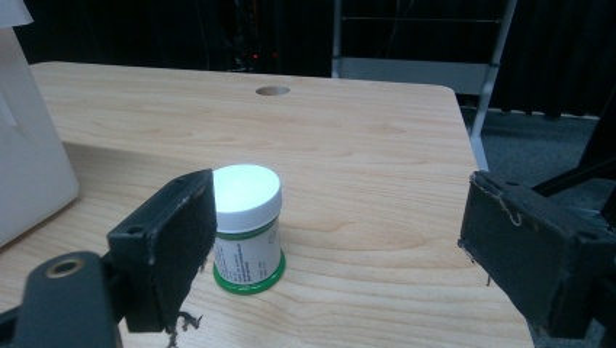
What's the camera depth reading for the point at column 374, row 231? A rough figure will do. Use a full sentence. From the viewpoint of this photo, the point at column 374, row 231 is 8 inches away.
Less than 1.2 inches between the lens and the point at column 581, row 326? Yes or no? no
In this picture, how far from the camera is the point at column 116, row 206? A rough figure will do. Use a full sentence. In camera coordinates, the point at column 116, row 206 has a depth of 9 inches.
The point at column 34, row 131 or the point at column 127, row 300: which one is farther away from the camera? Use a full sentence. Seen from the camera, of the point at column 34, row 131 and the point at column 127, row 300 the further one is the point at column 34, row 131.
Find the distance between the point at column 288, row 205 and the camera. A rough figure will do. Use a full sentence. The point at column 288, row 205 lies at roughly 9 inches from the camera.
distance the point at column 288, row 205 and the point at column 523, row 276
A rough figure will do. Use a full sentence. distance from the point at column 288, row 205 to the point at column 523, row 276 is roughly 6 inches
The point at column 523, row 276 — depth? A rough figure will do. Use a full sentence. The point at column 523, row 276 has a depth from the camera of 3 inches.
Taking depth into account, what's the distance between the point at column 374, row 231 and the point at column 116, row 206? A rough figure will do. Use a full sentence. The real-world distance between the point at column 374, row 231 and the point at column 116, row 206 is approximately 7 inches.
